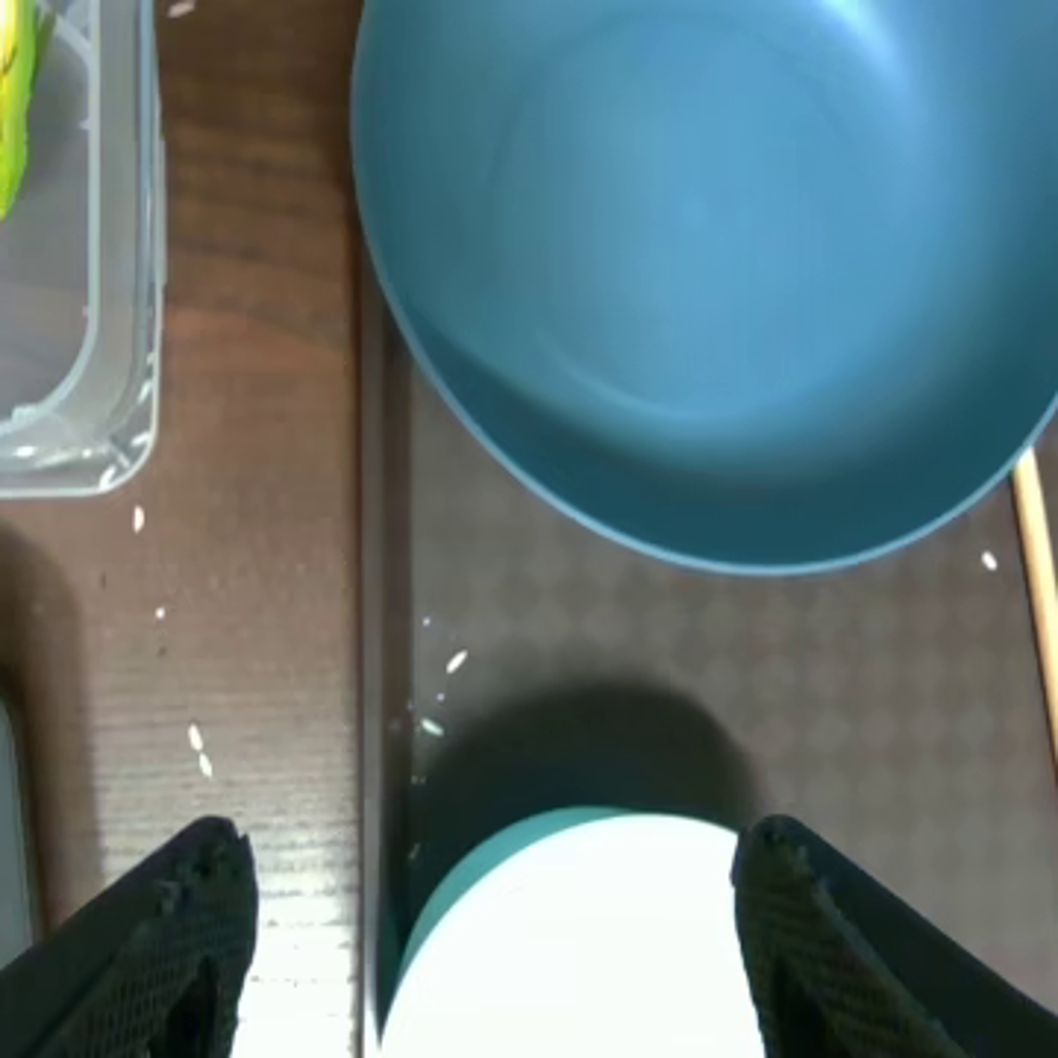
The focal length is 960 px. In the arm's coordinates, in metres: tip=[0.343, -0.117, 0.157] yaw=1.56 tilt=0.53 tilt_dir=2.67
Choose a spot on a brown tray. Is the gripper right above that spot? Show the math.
Brown tray: at (595, 677)
Going straight down, the gripper lands at: (326, 663)
Error right in the image ≈ 0.075 m
Error up in the image ≈ -0.004 m
Image right, in the arm's axes = (cos(yaw), sin(yaw)) = (cos(1.56), sin(1.56)) = (0.011, 1.000)
Image up, in the arm's axes = (-sin(yaw), cos(yaw)) = (-1.000, 0.011)
Move = error right × image right + error up × image up = 0.075 × (0.011, 1.000) + (-0.004) × (-1.000, 0.011) = (0.005, 0.075) m
Goal = tip + move = (0.343, -0.117) + (0.005, 0.075) = (0.348, -0.042) m
Distance to move = √(0.005² + 0.075²) = 0.075 m
Lined up (within 0.02 m)? 0.075 ≥ 0.02, so no
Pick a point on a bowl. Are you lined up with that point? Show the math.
Bowl: at (739, 216)
Going straight down, the gripper lands at: (326, 663)
Error right in the image ≈ 0.117 m
Error up in the image ≈ 0.129 m
Image right, in the arm's axes = (cos(yaw), sin(yaw)) = (cos(1.56), sin(1.56)) = (0.011, 1.000)
Image up, in the arm's axes = (-sin(yaw), cos(yaw)) = (-1.000, 0.011)
Move = error right × image right + error up × image up = 0.117 × (0.011, 1.000) + 0.129 × (-1.000, 0.011) = (-0.128, 0.118) m
Goal = tip + move = (0.343, -0.117) + (-0.128, 0.118) = (0.215, 0.001) m
Distance to move = √((-0.128)² + 0.118²) = 0.174 m
Lined up (within 0.02 m)? 0.174 ≥ 0.02, so no
